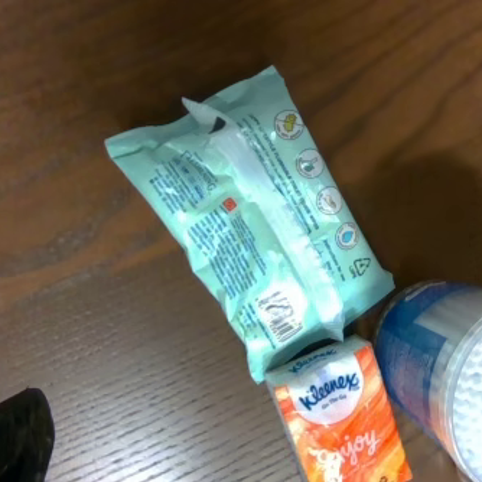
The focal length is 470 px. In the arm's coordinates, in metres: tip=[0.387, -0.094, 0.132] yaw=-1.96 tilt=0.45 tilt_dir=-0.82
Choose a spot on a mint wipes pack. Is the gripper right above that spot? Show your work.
Mint wipes pack: pixel (224, 168)
Spot straight below the gripper: (227, 327)
Offset right in the picture ≈ -0.002 m
Offset up in the picture ≈ 0.071 m
Picture right, in the arm's axes = (cos(yaw), sin(yaw)) = (cos(-1.96), sin(-1.96)) = (-0.379, -0.925)
Picture up, in the arm's axes = (-sin(yaw), cos(yaw)) = (0.925, -0.379)
Move = offset right × picture right + offset up × picture up = -0.002 × (-0.379, -0.925) + 0.071 × (0.925, -0.379) = (0.066, -0.025) m
Target = tip + move = (0.387, -0.094) + (0.066, -0.025) = (0.453, -0.119) m
Distance to move = √(0.066² + (-0.025)²) = 0.071 m
Lined up (within 0.02 m)? 0.071 ≥ 0.02, so no
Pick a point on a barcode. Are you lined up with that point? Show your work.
Barcode: pixel (276, 309)
Spot straight below the gripper: (227, 327)
Offset right in the picture ≈ 0.023 m
Offset up in the picture ≈ 0.008 m
Picture right, in the arm's axes = (cos(yaw), sin(yaw)) = (cos(-1.96), sin(-1.96)) = (-0.379, -0.925)
Picture up, in the arm's axes = (-sin(yaw), cos(yaw)) = (0.925, -0.379)
Move = offset right × picture right + offset up × picture up = 0.023 × (-0.379, -0.925) + 0.008 × (0.925, -0.379) = (-0.001, -0.024) m
Target = tip + move = (0.387, -0.094) + (-0.001, -0.024) = (0.386, -0.118) m
Distance to move = √((-0.001)² + (-0.024)²) = 0.024 m
Lined up (within 0.02 m)? 0.024 ≥ 0.02, so no
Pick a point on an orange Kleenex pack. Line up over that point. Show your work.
Orange Kleenex pack: pixel (328, 384)
Spot straight below the gripper: (227, 327)
Offset right in the picture ≈ 0.045 m
Offset up in the picture ≈ -0.026 m
Picture right, in the arm's axes = (cos(yaw), sin(yaw)) = (cos(-1.96), sin(-1.96)) = (-0.379, -0.925)
Picture up, in the arm's axes = (-sin(yaw), cos(yaw)) = (0.925, -0.379)
Move = offset right × picture right + offset up × picture up = 0.045 × (-0.379, -0.925) + (-0.026) × (0.925, -0.379) = (-0.041, -0.032) m
Target = tip + move = (0.387, -0.094) + (-0.041, -0.032) = (0.346, -0.126) m
Distance to move = √((-0.041)² + (-0.032)²) = 0.052 m
Already lined up (within 0.02 m)? 0.052 ≥ 0.02, so no
